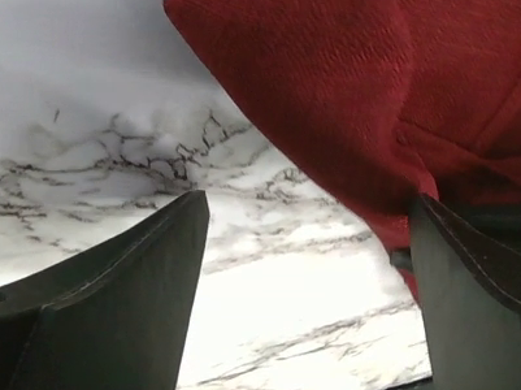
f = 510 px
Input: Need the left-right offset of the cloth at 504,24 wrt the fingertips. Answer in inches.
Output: 2.4in right
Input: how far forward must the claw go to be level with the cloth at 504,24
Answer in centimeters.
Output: 4.9cm
